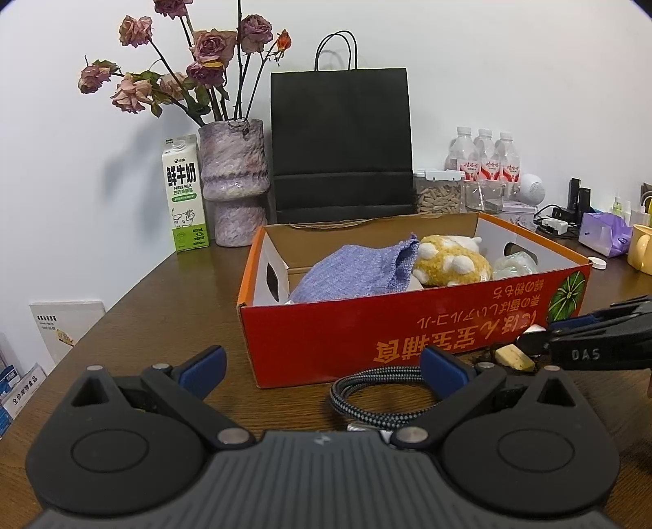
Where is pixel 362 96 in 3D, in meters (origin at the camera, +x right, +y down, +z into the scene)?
(0.071, -0.320, 0.484)

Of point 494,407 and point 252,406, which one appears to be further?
point 252,406

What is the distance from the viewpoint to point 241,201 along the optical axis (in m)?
0.548

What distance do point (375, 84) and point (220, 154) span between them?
0.310 meters

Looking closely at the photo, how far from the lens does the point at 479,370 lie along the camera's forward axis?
0.322 ft

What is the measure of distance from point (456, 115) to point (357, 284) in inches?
22.45

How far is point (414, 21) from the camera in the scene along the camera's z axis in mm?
503

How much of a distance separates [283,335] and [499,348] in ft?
0.573

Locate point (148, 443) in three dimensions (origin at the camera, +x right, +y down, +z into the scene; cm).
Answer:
(-3.7, 3.7, 5.0)

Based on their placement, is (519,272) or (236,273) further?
(236,273)

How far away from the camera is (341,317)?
0.194 m

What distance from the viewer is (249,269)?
245mm

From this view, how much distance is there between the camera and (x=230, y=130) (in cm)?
48.4

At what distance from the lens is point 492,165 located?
59.2cm

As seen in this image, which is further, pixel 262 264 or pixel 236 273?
pixel 236 273

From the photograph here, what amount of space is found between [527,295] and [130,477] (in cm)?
27.0

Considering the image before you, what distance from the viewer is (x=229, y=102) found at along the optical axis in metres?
0.537
